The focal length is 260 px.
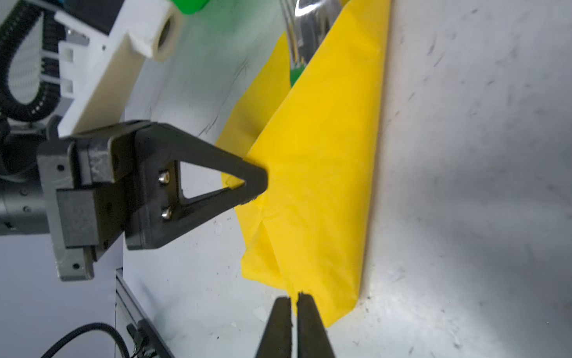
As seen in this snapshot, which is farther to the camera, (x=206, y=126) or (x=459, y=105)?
(x=206, y=126)

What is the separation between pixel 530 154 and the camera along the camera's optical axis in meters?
0.093

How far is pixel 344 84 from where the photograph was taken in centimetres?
13.0

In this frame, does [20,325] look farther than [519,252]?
Yes

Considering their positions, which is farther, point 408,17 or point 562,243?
point 408,17

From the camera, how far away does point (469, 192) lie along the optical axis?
4.25 inches

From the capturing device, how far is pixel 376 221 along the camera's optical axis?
13.9cm

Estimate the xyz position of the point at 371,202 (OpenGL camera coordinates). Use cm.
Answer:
(4.5, -1.1, -14.0)

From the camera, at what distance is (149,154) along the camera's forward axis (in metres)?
0.146

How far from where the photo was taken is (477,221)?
0.107 metres

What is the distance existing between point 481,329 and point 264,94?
0.581 ft

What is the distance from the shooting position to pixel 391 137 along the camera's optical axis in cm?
13.0

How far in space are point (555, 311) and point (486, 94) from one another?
7.5 cm

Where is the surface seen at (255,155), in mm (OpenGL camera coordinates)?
(-20, 15, -174)

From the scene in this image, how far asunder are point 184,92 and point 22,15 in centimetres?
18.1

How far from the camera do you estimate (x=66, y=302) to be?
57.0 cm

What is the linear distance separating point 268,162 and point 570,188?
13.8 centimetres
